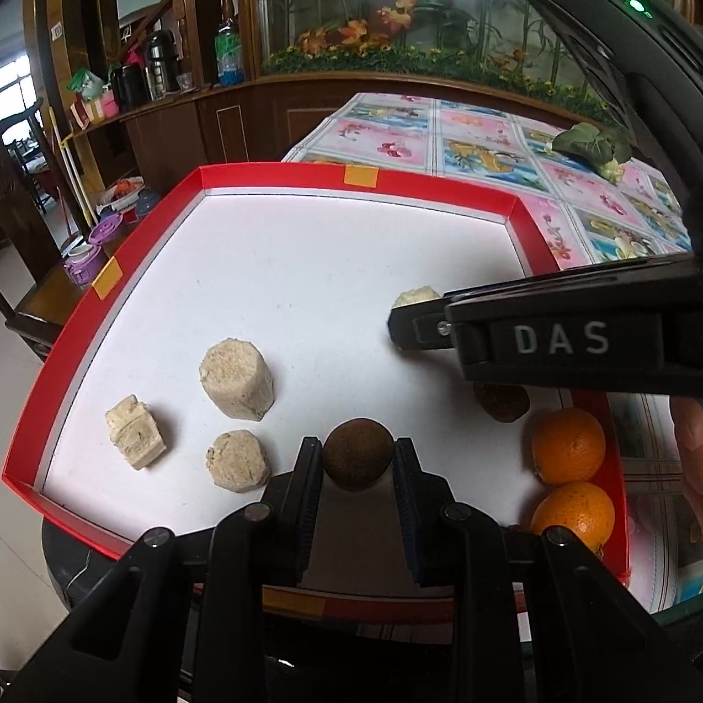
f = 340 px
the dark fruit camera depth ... 135 millimetres.
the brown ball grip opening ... 26 millimetres.
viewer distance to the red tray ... 230 millimetres.
